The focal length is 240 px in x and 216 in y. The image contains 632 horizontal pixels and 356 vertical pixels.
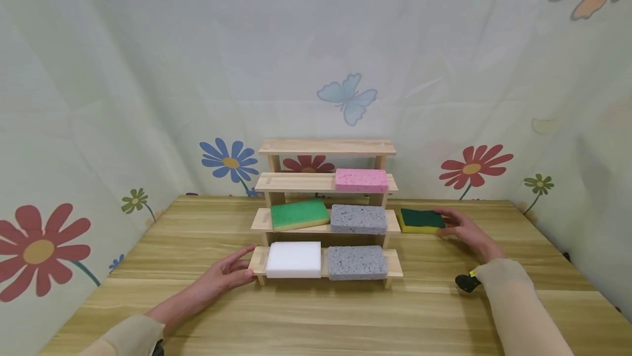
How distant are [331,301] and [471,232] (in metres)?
0.337

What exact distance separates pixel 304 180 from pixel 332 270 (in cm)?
20.6

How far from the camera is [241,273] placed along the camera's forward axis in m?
0.453

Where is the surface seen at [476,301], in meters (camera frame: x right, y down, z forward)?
(0.297, 0.259, 0.465)

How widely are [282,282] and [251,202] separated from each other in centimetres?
31.5

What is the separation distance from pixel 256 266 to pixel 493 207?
667 mm

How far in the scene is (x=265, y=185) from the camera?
0.506 metres

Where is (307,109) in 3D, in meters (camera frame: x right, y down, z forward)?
(-0.031, -0.171, 0.535)

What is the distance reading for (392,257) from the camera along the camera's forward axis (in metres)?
0.485

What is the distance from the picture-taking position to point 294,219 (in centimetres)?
47.4

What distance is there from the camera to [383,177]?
50.0cm

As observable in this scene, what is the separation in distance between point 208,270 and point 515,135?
0.741 meters

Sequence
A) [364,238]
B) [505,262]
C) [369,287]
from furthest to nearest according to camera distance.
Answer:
[364,238] → [369,287] → [505,262]

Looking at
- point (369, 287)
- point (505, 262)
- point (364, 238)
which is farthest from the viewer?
point (364, 238)

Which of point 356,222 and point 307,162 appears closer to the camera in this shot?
point 356,222

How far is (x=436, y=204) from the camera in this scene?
705 mm

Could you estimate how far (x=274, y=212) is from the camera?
494mm

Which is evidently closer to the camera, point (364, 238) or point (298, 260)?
point (298, 260)

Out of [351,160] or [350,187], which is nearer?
[350,187]

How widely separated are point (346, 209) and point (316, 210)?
0.205ft

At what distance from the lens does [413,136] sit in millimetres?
572

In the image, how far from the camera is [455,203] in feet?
2.336

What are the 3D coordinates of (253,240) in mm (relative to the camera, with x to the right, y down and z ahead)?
(-168, 168, 600)
